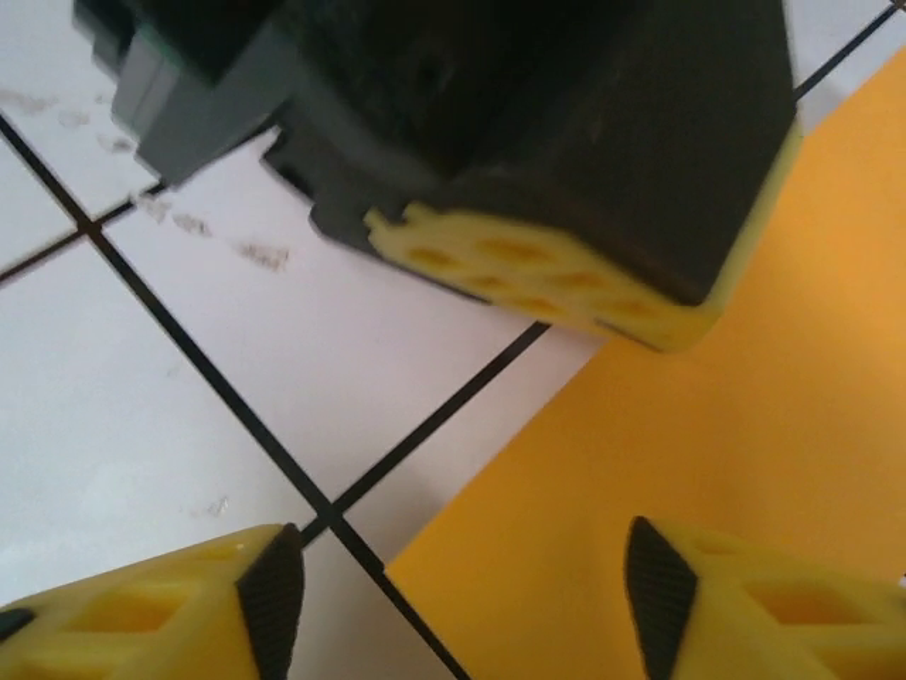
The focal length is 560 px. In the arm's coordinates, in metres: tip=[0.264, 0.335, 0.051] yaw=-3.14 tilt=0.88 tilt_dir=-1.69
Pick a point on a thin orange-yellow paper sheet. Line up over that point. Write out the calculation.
Thin orange-yellow paper sheet: pixel (762, 435)
Where the gripper would land: (438, 563)
Error right in the picture ~ 0.089 m
Error up in the picture ~ 0.032 m
Picture right, in the arm's axes = (cos(yaw), sin(yaw)) = (cos(-3.14), sin(-3.14)) = (-1.000, -0.002)
Picture up, in the arm's axes = (-sin(yaw), cos(yaw)) = (0.002, -1.000)
Move = error right * picture right + error up * picture up = 0.089 * (-1.000, -0.002) + 0.032 * (0.002, -1.000) = (-0.089, -0.032) m
Target = tip + move = (0.264, 0.335) + (-0.089, -0.032) = (0.175, 0.303) m
Distance to move = sqrt((-0.089)**2 + (-0.032)**2) = 0.095 m
Lined up before moving (within 0.02 m)? 0.095 >= 0.02, so no
